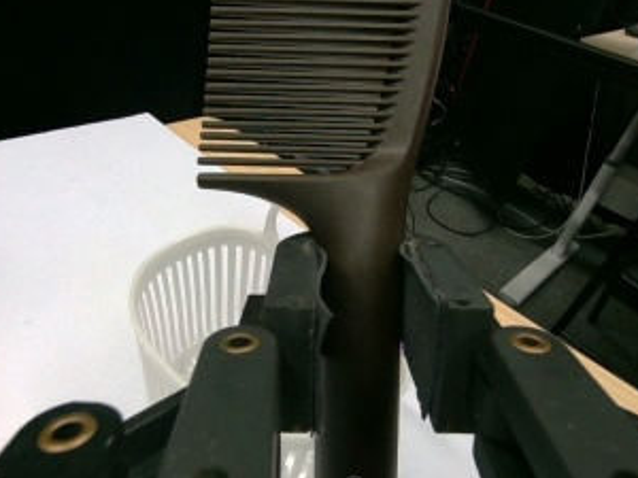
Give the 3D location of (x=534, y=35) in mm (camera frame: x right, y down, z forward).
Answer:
(405, -383, 864)

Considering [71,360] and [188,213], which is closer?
[71,360]

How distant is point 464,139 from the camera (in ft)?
6.223

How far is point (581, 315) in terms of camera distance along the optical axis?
1397 mm

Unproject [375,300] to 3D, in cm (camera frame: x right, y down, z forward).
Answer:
(1.1, 1.2, 9.3)

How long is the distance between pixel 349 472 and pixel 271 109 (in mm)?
77

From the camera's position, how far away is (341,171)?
0.095 meters

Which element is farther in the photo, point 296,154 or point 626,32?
point 626,32

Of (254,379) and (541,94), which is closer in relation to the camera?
(254,379)

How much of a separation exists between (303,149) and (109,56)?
771 millimetres

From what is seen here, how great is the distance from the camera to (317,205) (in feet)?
0.309

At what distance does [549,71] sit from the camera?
4.431 ft

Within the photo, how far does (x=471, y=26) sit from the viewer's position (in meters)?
0.953

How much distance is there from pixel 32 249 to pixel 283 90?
0.339 m

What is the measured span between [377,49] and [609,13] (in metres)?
1.494

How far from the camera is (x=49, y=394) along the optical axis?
0.267 m

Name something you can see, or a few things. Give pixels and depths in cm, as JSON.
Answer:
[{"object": "comb", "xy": [371, 139], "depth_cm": 9.5}, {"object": "basket", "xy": [192, 294], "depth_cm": 26.7}]

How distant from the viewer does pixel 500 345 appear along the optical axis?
68mm
